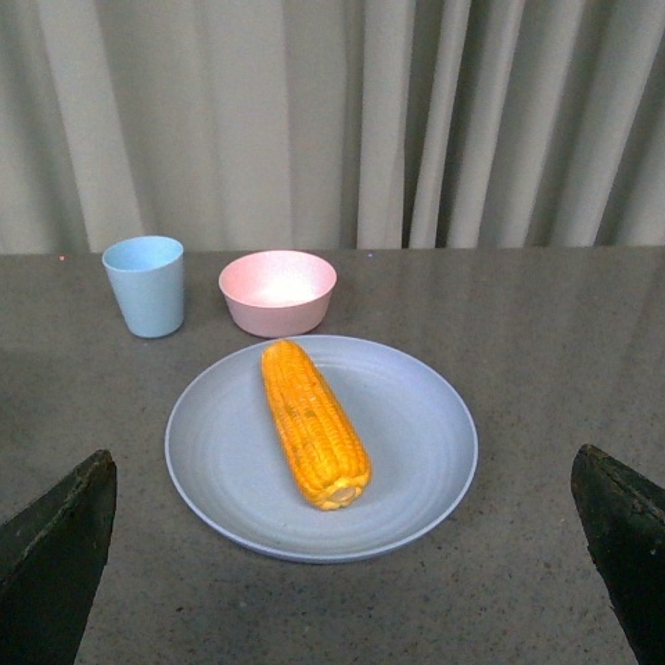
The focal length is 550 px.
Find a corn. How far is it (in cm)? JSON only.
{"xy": [329, 460], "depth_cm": 35.2}
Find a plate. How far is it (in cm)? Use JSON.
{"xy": [227, 464], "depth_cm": 40.0}
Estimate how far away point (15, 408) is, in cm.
46.6
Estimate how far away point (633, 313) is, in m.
0.586
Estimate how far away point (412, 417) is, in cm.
43.5
